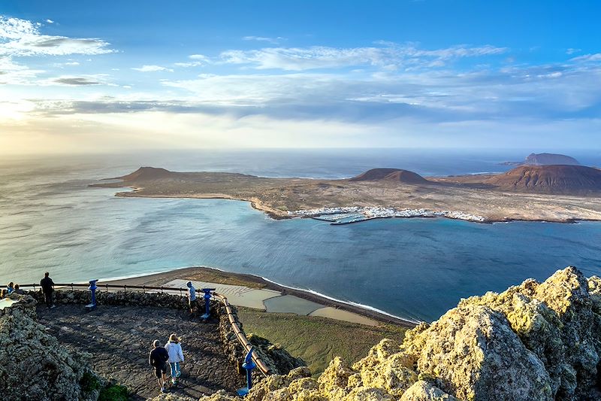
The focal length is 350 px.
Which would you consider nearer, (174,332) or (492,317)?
(492,317)

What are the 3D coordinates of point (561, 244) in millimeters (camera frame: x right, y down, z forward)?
(32244, 5475, 43312)

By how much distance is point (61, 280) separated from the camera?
99.0 ft

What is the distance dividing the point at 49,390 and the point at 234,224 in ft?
151

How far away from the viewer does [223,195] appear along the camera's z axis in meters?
74.9

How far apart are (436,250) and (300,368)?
37.2 metres

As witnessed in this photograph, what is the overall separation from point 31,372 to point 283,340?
1601 centimetres

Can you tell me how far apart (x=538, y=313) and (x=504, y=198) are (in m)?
78.8

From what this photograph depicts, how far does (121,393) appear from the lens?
7.68 m

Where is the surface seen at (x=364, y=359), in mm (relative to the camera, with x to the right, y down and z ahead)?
(1108, 2735, 6051)

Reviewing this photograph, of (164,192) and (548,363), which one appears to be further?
(164,192)

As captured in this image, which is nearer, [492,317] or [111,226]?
[492,317]

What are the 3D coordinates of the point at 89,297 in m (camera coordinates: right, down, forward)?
(-7.92, 3.64, 13.18)

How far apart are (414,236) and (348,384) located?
43.4 metres

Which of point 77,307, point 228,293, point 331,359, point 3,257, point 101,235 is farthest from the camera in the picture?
point 101,235

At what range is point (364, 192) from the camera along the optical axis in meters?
75.8

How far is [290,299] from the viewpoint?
27.7 meters

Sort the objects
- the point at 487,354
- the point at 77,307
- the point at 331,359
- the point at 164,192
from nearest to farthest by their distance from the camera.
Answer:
the point at 487,354
the point at 77,307
the point at 331,359
the point at 164,192

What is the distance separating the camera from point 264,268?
114 feet

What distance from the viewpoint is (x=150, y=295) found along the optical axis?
42.7 ft

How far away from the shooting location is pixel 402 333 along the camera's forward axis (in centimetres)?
2203

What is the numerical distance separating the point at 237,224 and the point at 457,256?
2975 centimetres

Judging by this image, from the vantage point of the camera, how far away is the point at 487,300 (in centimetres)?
623
